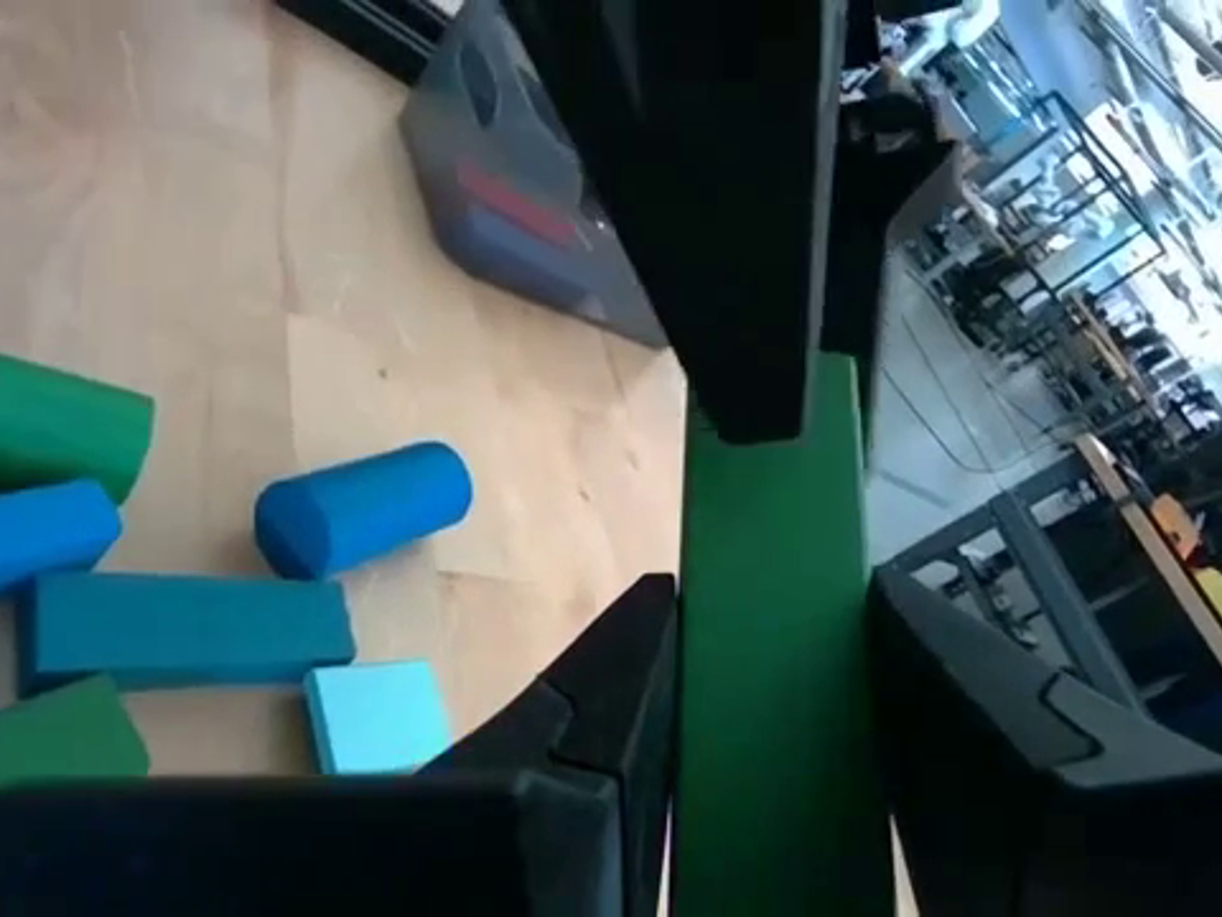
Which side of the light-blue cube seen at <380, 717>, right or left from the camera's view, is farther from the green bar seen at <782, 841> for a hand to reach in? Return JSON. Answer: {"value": "left"}
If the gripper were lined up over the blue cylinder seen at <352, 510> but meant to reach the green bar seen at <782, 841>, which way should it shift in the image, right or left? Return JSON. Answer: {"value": "right"}
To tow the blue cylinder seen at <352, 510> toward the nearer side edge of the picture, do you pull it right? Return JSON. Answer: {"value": "no"}
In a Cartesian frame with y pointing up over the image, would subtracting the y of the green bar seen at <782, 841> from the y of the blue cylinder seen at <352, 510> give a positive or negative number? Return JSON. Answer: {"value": "positive"}
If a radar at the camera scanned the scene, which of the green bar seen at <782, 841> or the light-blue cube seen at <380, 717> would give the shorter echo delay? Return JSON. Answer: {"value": "the green bar"}
